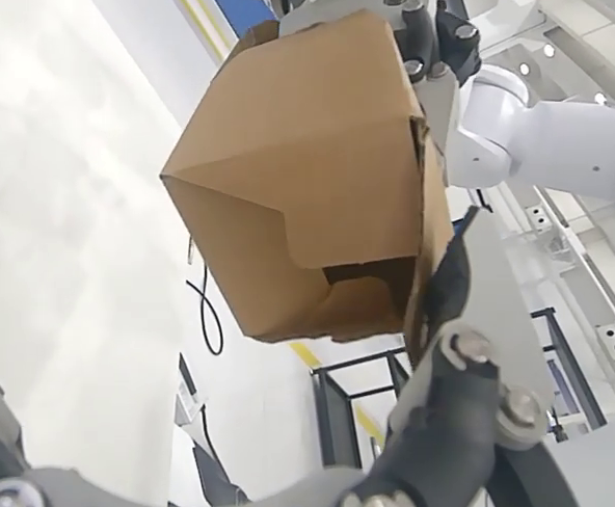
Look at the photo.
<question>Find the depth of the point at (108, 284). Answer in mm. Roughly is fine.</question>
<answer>Depth: 389 mm.</answer>
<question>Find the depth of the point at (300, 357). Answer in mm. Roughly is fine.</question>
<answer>Depth: 2548 mm.</answer>
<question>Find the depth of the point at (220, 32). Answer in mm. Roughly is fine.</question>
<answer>Depth: 3110 mm.</answer>
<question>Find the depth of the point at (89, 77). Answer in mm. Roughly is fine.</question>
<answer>Depth: 447 mm.</answer>
